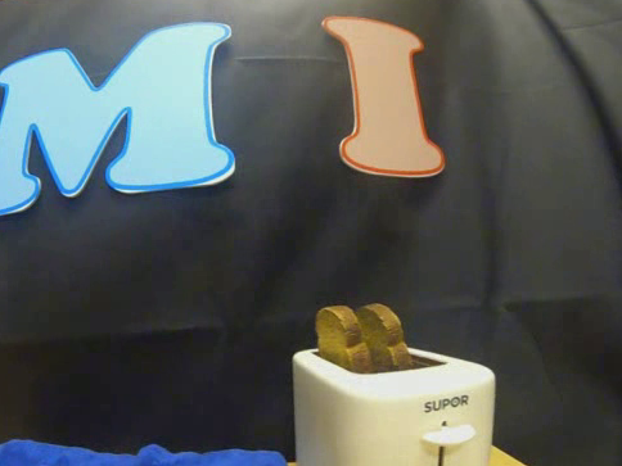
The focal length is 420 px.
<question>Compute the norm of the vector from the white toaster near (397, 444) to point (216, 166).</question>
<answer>15.0 inches</answer>
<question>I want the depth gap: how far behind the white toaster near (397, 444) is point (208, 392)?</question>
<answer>7.9 inches</answer>
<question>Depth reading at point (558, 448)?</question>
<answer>16.3 inches</answer>
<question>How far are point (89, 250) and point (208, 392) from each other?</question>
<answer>9.2 inches</answer>
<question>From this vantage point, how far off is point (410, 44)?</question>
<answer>23.9 inches</answer>
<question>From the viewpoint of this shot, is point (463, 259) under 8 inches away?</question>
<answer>No</answer>
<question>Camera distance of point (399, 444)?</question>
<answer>8.6 inches</answer>
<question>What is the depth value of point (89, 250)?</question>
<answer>16.6 inches</answer>
